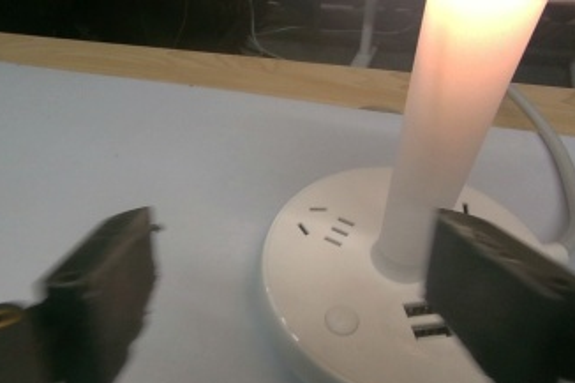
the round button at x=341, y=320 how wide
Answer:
It's about 1.2 centimeters across.
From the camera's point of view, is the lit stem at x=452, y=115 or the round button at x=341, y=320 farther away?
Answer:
The round button lies farther out.
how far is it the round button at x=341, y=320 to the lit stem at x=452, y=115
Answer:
roughly 8.1 centimeters
